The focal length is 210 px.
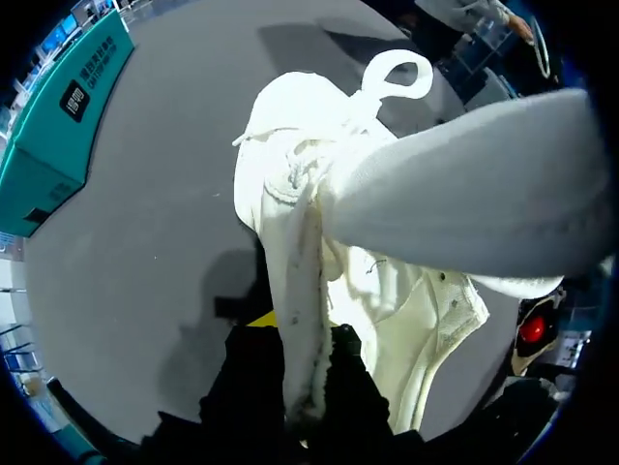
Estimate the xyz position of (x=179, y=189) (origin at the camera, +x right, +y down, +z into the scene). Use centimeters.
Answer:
(-11.3, -3.8, 16.4)

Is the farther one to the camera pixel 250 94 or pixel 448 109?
pixel 448 109

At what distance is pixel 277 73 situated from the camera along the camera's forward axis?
0.194 meters

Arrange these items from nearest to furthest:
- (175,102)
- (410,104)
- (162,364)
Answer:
1. (162,364)
2. (175,102)
3. (410,104)

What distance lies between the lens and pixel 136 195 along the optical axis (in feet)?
0.517

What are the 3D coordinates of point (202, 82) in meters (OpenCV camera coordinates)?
(-0.123, -0.184, 0.184)

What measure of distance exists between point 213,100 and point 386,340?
12.38 inches

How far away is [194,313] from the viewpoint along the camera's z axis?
0.490ft

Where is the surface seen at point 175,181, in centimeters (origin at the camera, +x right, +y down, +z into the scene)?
(-11.9, -4.7, 16.4)

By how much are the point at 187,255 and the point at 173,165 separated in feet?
0.297

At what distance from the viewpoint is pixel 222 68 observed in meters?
0.190

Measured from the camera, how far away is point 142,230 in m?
0.154

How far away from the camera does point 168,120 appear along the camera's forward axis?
0.566 feet

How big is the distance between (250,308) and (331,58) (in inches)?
12.53

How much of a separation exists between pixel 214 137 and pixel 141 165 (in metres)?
0.089

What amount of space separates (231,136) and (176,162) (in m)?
0.061

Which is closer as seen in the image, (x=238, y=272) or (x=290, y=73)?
(x=238, y=272)

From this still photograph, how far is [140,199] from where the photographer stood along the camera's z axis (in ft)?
0.517

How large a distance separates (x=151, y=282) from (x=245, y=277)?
0.094m

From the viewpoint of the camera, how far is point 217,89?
7.22 inches

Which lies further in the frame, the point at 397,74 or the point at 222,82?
the point at 397,74

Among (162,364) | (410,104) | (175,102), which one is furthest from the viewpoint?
(410,104)

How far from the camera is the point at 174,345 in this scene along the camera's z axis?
0.141 meters
